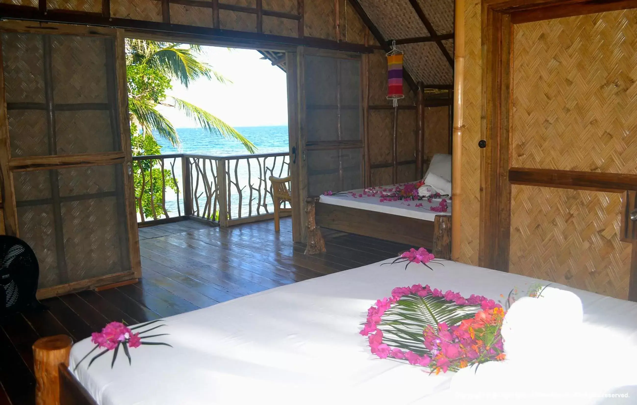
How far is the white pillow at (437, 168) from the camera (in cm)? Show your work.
Edges: (449, 154), (449, 181)
Real size ≈ 27.5 cm
Size in the image = 181 − 154 = 27 px
Focal length ≈ 520 px
Distance from the camera = focal length × real size ÷ size in the image = 520 × 27.5 ÷ 27 = 529.6 cm
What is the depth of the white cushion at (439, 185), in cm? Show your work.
Edges: (425, 176), (451, 191)
Real size ≈ 27.3 cm
Size in the image = √((451 − 425)² + (191 − 176)²) = 30 px
Distance from the camera = focal length × real size ÷ size in the image = 520 × 27.3 ÷ 30 = 473.2 cm
